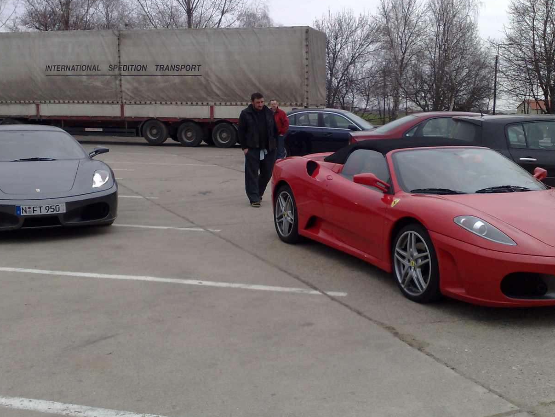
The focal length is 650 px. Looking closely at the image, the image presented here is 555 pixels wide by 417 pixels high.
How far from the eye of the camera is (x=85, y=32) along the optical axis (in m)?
21.7

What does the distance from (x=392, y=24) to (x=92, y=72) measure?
3530 cm

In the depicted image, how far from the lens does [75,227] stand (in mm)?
8121

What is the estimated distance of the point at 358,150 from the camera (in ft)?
20.6

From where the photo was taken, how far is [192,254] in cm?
666

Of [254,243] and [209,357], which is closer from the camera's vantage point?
[209,357]

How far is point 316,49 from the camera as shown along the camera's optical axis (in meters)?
20.3

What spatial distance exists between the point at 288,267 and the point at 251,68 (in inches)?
596

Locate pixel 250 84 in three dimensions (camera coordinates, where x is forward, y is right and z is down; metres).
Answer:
(20.45, -0.85, -3.88)

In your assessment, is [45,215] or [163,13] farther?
[163,13]

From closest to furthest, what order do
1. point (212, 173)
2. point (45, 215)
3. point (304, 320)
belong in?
1. point (304, 320)
2. point (45, 215)
3. point (212, 173)

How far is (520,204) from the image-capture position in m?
4.97

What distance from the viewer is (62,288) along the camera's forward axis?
5.40m

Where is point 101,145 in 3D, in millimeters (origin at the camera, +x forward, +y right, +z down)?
(23164, -6208, -2213)

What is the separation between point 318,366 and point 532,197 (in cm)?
254

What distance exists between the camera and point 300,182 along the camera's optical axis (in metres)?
6.83

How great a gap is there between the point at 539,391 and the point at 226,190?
28.4 feet

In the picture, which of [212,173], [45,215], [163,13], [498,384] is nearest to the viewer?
[498,384]

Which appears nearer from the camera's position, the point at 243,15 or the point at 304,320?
the point at 304,320

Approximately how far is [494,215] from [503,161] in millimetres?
1442

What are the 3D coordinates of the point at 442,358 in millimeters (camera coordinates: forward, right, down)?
(3834, 979, 891)

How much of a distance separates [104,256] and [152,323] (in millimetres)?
2293

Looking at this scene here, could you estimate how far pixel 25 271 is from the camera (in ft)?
19.7
